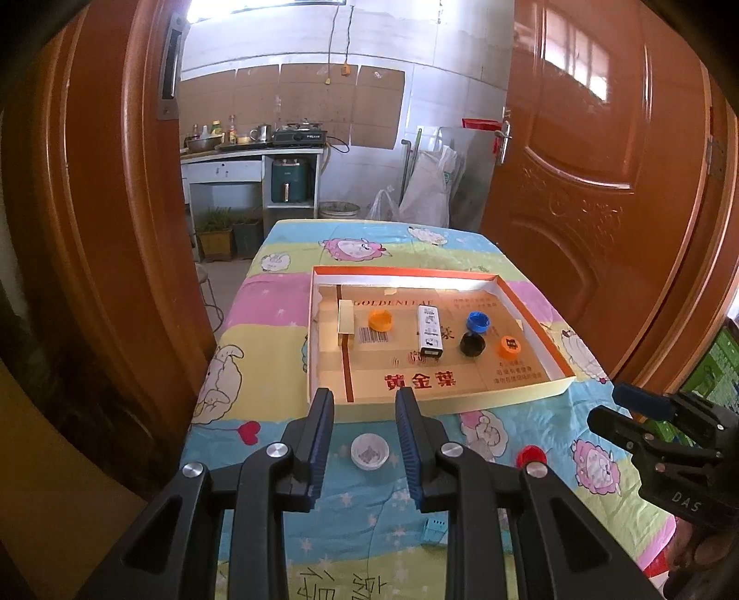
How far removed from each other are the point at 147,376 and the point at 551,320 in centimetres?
54.4

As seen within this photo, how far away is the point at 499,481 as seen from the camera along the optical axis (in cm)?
6.6

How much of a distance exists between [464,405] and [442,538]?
0.126 meters

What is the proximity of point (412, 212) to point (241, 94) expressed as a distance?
1555mm

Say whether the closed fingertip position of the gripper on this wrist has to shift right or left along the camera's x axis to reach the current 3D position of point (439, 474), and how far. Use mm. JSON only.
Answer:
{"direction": "right", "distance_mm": 21}

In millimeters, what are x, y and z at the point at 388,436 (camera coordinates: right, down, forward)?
(19, 100, 235)

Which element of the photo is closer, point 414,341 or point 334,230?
point 414,341

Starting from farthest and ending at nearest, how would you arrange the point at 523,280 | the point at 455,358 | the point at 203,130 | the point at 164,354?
1. the point at 203,130
2. the point at 523,280
3. the point at 455,358
4. the point at 164,354

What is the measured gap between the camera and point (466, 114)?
166.3cm

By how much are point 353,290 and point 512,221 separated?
0.809 metres

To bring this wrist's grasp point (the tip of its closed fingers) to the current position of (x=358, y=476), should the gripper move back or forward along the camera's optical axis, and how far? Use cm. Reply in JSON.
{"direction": "forward", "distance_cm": 7.2}

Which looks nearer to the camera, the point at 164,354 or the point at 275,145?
the point at 164,354

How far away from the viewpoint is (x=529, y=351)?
33.4 cm

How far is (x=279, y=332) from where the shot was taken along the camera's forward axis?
1.046ft

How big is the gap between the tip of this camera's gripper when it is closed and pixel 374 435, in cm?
10.9

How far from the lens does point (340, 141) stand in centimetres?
171.3

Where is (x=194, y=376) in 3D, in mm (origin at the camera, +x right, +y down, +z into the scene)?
(-172, 54, 242)

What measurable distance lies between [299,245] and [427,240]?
27.6cm

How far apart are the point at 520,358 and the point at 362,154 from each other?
6.444 feet

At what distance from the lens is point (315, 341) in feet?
1.016

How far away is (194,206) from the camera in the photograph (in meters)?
1.487

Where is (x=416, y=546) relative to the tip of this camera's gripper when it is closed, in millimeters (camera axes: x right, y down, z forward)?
(37, 130, 28)

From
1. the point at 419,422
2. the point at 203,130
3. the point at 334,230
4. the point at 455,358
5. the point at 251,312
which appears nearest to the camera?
the point at 419,422

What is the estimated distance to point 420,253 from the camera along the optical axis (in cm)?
53.4

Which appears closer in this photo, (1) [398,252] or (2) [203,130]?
(1) [398,252]

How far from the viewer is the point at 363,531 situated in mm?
166

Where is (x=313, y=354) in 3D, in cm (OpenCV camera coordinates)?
(-5.3, 3.2, 27.5)
